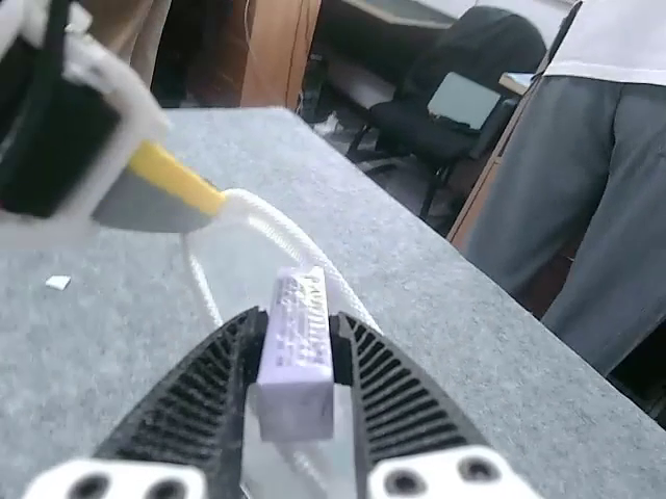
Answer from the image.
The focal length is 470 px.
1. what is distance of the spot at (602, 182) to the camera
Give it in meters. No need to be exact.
0.77 m
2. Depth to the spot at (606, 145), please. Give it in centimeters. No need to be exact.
73 cm
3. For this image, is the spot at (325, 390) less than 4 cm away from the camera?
no
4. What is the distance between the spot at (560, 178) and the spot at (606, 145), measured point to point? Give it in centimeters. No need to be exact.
8 cm
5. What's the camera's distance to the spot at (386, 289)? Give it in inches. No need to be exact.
20 in
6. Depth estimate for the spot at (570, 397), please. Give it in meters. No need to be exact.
0.45 m
